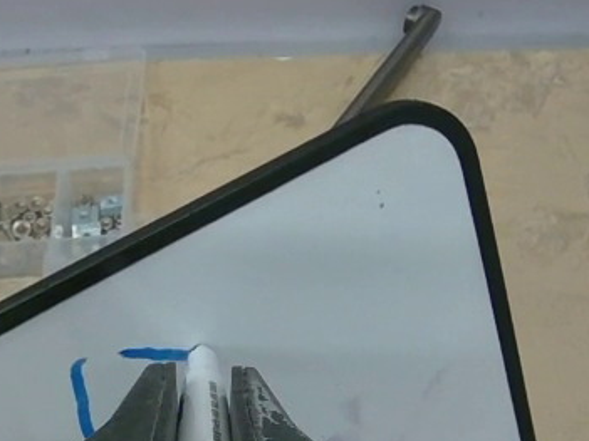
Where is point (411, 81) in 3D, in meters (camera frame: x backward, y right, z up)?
(-0.579, 0.088, 0.106)

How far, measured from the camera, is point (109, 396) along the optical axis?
0.17 metres

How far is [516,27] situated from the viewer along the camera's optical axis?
24.56 inches

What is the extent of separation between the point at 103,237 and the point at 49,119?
0.475 feet

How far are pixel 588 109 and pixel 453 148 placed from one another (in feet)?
1.33

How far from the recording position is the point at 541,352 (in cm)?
45.0

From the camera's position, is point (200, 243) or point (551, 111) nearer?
point (200, 243)

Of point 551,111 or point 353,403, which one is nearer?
point 353,403

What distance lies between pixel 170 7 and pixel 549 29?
1.019 ft

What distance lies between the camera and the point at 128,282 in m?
0.17

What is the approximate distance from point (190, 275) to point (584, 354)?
343 mm

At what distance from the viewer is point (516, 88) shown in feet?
1.89

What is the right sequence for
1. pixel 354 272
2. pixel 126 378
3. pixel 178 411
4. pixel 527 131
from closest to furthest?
pixel 178 411 → pixel 126 378 → pixel 354 272 → pixel 527 131

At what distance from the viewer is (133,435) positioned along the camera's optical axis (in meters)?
0.10

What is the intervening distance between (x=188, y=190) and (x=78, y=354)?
0.35 metres

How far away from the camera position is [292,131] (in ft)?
1.80

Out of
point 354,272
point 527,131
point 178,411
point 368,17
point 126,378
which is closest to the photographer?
point 178,411

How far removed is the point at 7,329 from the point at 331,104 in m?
0.43

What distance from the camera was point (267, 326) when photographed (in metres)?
0.19

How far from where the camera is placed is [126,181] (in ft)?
1.62

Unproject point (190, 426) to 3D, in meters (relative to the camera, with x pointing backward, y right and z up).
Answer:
(-0.115, -0.017, -0.033)

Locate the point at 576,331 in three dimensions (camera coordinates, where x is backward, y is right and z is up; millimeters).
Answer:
(-458, 169, -68)

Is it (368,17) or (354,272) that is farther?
(368,17)
